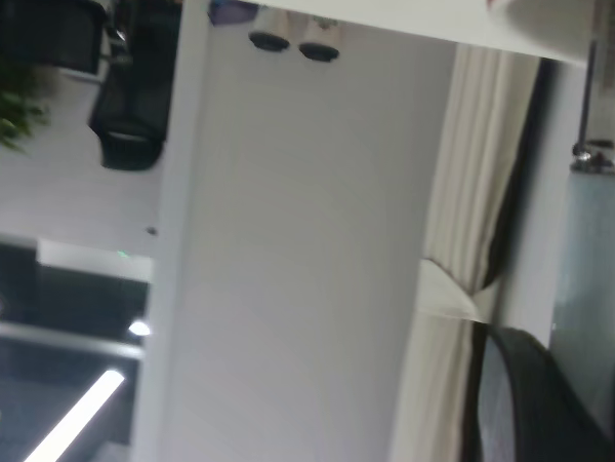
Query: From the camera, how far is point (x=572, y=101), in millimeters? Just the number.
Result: 896
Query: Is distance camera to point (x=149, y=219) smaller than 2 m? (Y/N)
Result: N
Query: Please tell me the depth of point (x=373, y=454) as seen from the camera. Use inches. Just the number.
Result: 47.5
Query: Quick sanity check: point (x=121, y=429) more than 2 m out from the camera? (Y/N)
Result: Y
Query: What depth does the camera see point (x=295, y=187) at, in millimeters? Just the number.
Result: 1213
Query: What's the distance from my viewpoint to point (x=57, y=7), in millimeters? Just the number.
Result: 2066
